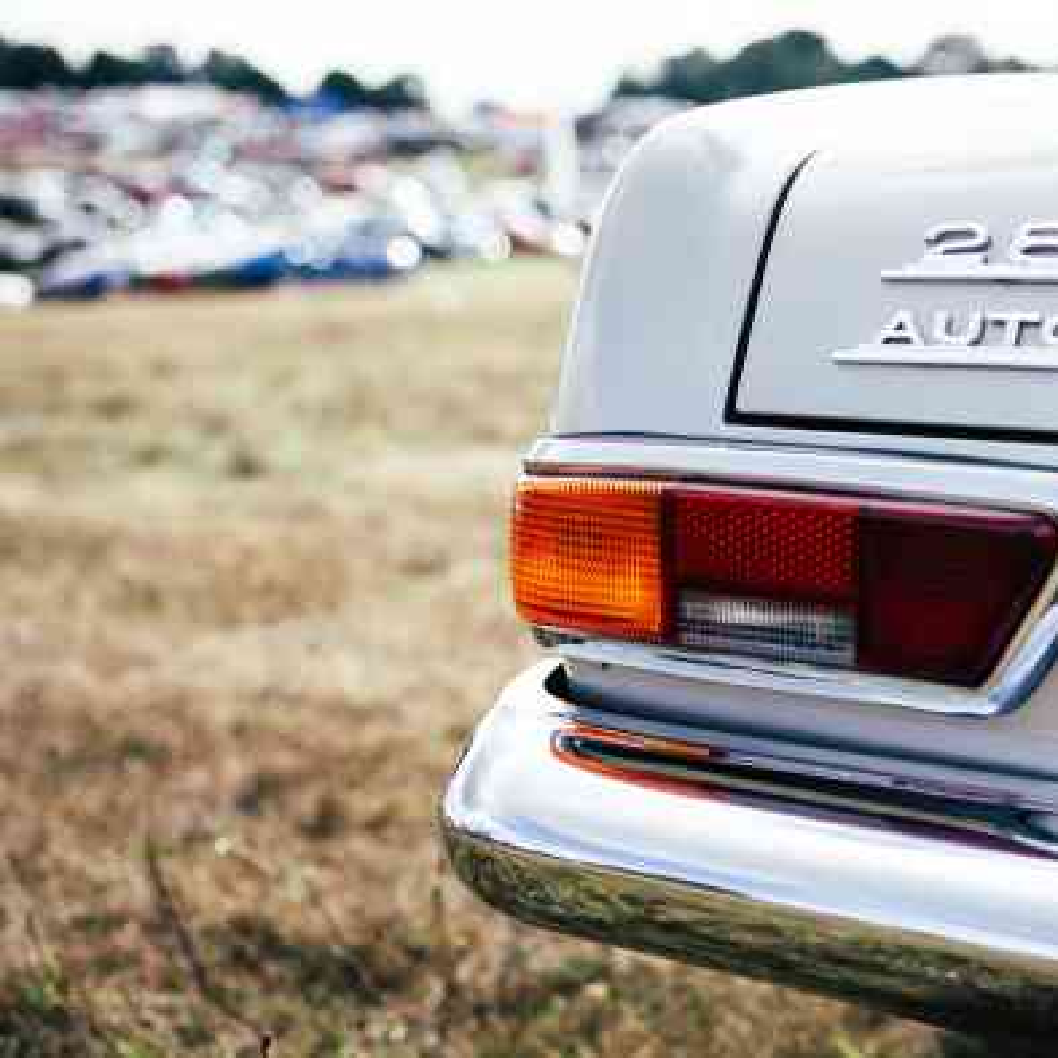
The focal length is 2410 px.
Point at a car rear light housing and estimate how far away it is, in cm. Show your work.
Location: (777, 573)
Edge pixels: (514, 551), (1040, 594)
Apparent size = √((1040 - 514)² + (594 - 551)²) = 528 px
True size ≈ 21.6 cm
Distance from the camera = focal length · true size / apparent size = 2410 · 21.6 / 528 = 98.6 cm
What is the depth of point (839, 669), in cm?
98.7
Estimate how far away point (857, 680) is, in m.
0.987
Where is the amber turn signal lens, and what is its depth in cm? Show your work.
Location: (589, 557)
Edge pixels: (533, 479), (648, 637)
Apparent size = √((648 - 533)² + (637 - 479)²) = 195 px
True size ≈ 8.4 cm
Distance from the camera = focal length · true size / apparent size = 2410 · 8.4 / 195 = 103.8 cm
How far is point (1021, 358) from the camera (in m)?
0.935
